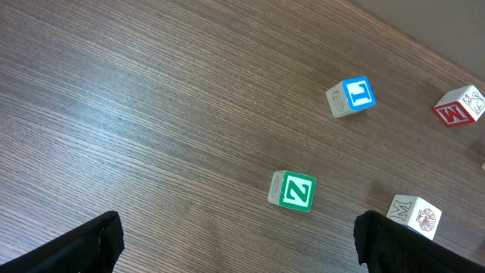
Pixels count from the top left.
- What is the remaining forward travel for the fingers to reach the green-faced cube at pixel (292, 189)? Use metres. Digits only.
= 0.10
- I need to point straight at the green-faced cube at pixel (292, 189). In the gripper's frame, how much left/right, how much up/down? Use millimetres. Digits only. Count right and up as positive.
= (42, -59)
